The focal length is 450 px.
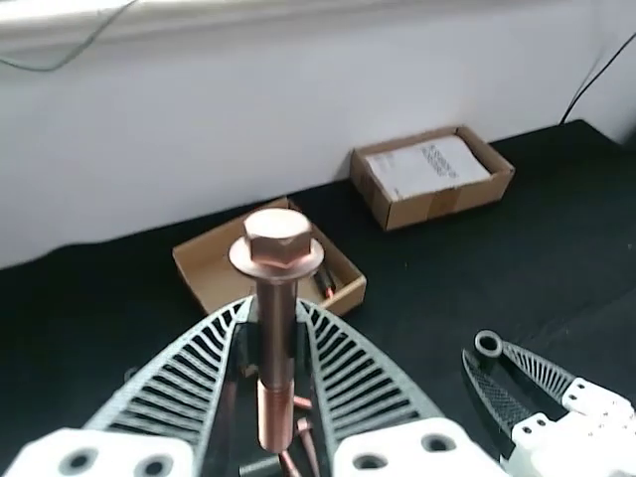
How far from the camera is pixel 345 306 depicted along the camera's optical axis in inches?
21.35

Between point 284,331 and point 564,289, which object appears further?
point 564,289

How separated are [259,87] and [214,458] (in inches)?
21.16

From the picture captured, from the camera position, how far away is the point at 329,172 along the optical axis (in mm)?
714

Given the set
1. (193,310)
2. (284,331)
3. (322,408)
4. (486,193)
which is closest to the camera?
(322,408)

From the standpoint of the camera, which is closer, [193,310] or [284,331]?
[284,331]

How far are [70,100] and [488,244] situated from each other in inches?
22.43

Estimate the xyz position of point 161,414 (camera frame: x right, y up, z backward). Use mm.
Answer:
(-28, -35, -87)

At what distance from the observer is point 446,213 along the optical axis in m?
0.702

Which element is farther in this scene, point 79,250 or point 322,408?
point 79,250

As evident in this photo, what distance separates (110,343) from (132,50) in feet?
1.037

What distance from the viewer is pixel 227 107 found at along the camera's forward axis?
558 mm

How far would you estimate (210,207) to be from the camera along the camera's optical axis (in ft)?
2.141

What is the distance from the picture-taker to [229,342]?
0.364 ft

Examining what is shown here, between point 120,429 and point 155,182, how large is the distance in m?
0.541

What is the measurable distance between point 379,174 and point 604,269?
350 mm

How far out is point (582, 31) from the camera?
73.3cm

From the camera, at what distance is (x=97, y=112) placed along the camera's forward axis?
49.7 centimetres

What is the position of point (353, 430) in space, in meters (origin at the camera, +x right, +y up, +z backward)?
(0.008, -0.036, -0.082)

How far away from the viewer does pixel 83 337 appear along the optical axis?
0.510 metres

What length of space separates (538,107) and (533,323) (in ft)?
1.463

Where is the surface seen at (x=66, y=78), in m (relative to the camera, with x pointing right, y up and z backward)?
(-0.247, 0.157, -0.458)

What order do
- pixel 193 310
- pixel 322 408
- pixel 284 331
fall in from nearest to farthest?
pixel 322 408, pixel 284 331, pixel 193 310
